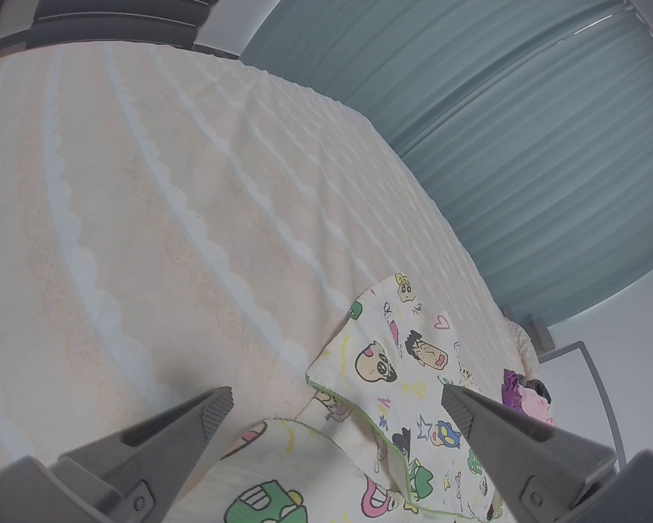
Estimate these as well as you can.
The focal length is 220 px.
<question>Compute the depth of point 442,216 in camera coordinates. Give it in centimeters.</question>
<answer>~101.9cm</answer>
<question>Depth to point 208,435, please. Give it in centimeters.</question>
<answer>~6.7cm</answer>
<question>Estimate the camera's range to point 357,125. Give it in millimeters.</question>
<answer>~815mm</answer>
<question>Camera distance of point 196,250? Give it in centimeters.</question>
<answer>~14.0cm</answer>
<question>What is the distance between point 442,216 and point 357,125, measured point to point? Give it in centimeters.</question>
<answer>~58.4cm</answer>
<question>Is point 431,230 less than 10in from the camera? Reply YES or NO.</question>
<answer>NO</answer>
